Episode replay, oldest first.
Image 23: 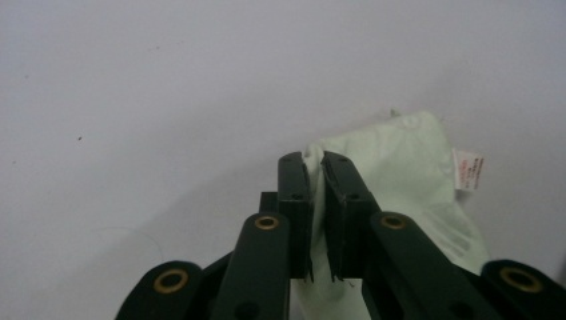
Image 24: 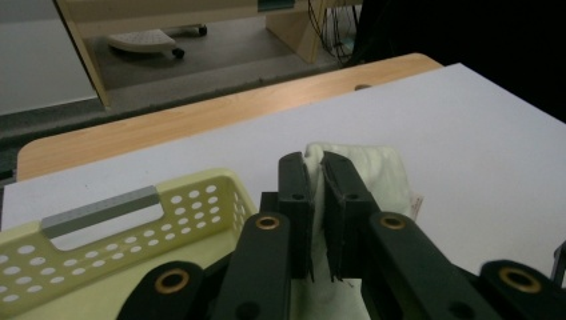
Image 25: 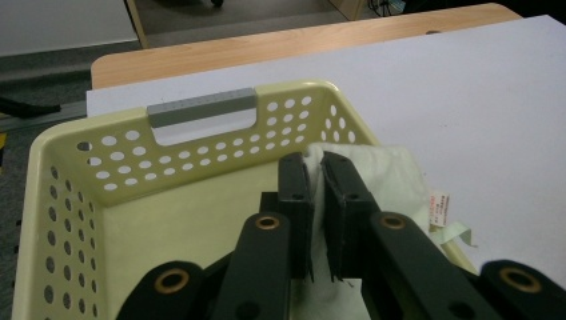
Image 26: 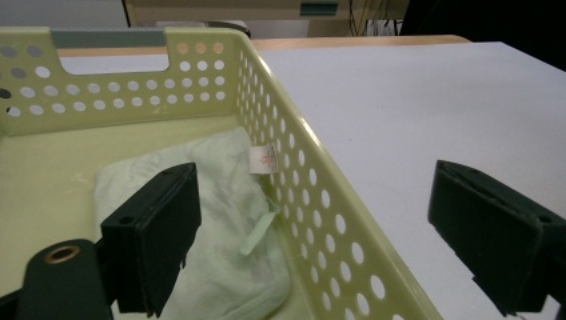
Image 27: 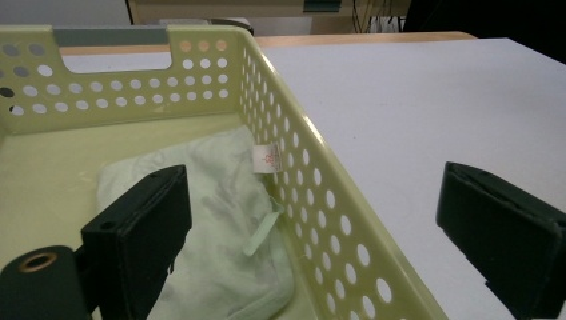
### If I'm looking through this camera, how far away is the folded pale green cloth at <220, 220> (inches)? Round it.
It's about 7in away.

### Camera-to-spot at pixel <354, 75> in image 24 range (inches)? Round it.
It's 23in away.

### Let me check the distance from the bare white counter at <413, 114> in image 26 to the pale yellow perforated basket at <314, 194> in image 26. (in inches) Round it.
Roughly 10in.

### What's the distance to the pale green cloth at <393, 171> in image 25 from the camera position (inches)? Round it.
It's about 5in away.

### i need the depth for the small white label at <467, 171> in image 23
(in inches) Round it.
Roughly 7in from the viewpoint.

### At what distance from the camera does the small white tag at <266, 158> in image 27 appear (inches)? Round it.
Somewhere near 8in.

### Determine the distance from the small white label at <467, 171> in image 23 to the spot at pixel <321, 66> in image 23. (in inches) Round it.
About 5in.

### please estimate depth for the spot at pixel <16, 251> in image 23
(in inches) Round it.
It's about 5in away.

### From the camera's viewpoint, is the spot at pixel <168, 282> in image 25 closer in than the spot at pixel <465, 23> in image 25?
yes

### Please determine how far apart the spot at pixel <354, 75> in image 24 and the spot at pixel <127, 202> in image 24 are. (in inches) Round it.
Estimated: 20in.

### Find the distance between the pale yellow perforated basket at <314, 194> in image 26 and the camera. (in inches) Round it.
About 6in.

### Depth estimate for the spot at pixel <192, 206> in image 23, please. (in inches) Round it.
Somewhere near 6in.

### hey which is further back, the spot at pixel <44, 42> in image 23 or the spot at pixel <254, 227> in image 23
That's the spot at pixel <44, 42> in image 23.

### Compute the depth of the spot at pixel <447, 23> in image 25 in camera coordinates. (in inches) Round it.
Somewhere near 21in.

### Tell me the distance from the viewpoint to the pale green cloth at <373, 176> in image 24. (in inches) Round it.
5in or so.

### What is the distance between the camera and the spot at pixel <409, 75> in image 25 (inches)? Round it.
16in or so.

